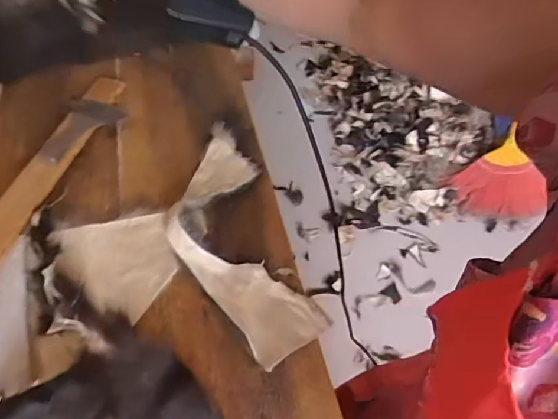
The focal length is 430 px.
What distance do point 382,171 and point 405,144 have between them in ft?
0.432

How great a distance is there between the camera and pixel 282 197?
5.393 feet

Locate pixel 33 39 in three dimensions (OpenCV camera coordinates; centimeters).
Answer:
(-38.6, -26.4, 67.5)

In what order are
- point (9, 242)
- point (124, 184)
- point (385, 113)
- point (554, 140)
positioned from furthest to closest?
point (385, 113) > point (124, 184) > point (9, 242) > point (554, 140)

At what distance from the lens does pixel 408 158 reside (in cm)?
175.1

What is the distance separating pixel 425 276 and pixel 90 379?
1316 millimetres

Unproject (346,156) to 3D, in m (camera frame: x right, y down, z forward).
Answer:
(0.261, -0.203, 1.791)

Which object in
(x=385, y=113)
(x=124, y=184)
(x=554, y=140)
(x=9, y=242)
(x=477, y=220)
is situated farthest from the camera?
(x=385, y=113)

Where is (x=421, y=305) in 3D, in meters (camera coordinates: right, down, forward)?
(0.458, 0.317, 1.435)

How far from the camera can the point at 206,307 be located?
18.01 inches

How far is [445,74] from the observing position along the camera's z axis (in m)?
0.340

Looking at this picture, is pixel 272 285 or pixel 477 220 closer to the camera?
pixel 272 285

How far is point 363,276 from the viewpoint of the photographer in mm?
1483

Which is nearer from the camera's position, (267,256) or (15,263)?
(15,263)

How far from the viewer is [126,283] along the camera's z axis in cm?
46.3

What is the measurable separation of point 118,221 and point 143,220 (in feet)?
0.093

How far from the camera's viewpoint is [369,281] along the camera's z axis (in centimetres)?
147.6

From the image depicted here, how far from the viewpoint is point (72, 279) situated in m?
0.438

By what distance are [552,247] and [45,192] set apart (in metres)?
0.496

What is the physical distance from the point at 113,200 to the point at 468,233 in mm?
1419

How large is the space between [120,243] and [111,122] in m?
0.211

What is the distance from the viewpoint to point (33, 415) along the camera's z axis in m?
0.331

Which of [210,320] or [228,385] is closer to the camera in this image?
[228,385]
